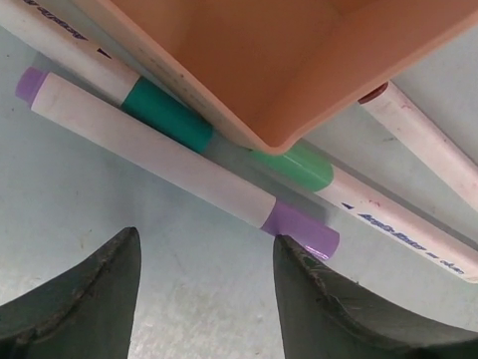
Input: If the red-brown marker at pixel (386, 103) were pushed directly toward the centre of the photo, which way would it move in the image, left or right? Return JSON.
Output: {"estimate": "left"}
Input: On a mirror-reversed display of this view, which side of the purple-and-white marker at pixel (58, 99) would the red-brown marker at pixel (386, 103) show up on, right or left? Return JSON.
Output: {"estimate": "left"}
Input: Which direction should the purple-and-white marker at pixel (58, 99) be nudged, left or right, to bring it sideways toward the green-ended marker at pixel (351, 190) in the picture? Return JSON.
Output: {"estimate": "right"}
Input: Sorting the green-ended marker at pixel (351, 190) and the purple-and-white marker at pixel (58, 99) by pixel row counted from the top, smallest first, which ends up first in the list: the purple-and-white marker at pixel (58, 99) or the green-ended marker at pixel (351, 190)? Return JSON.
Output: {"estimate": "the purple-and-white marker"}
